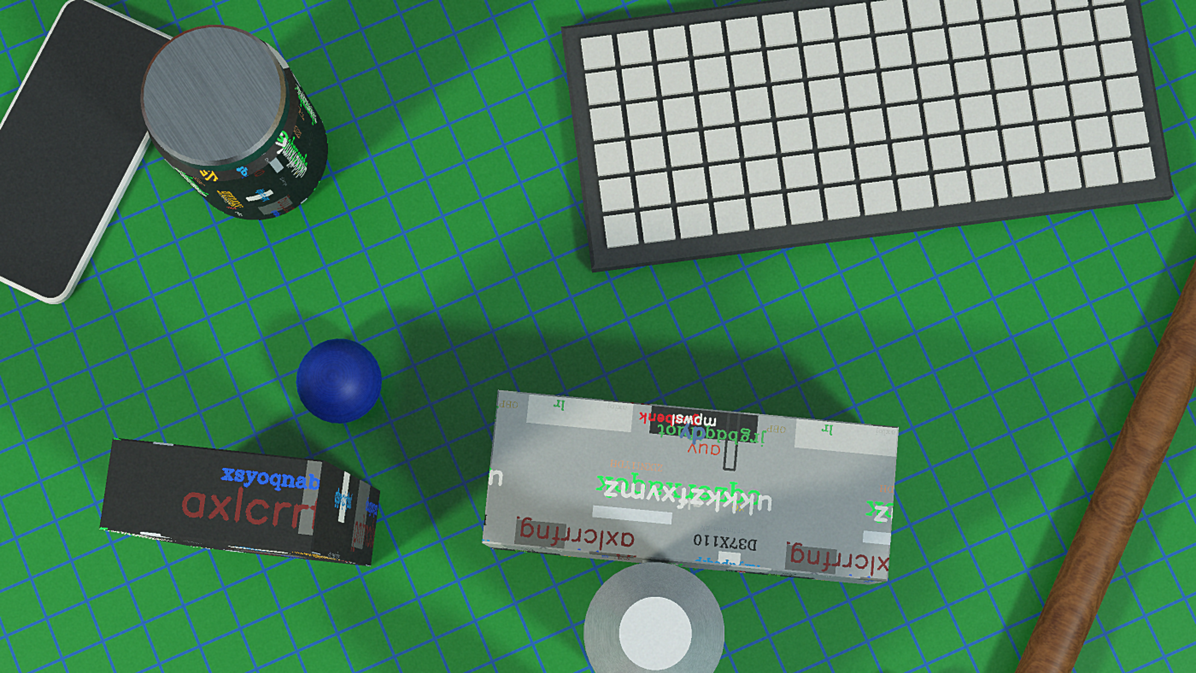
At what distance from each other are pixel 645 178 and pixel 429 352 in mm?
143

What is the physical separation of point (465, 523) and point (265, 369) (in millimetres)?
131

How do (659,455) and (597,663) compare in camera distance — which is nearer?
(597,663)

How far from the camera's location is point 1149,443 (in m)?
0.956

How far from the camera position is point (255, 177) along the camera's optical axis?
921mm

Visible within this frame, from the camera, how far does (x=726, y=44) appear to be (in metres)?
1.003

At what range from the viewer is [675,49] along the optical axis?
1.000m

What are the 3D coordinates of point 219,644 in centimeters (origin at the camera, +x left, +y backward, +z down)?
(19.1, -97.5, 15.6)

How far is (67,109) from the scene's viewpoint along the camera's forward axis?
101.0 cm

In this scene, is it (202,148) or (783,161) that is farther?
(783,161)

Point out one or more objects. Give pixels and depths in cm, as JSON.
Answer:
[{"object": "ball", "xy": [338, 381], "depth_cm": 95.1}, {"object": "keyboard", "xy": [855, 121], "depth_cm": 99.2}]

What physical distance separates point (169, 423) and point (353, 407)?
0.105 meters

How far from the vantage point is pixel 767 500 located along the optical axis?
0.907m

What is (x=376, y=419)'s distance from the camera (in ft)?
3.250

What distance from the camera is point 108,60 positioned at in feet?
3.326

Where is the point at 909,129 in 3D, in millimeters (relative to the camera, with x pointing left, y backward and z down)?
(-160, -991, -106)

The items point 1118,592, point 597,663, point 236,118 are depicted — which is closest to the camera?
point 597,663

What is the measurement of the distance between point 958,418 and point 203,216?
0.405 metres
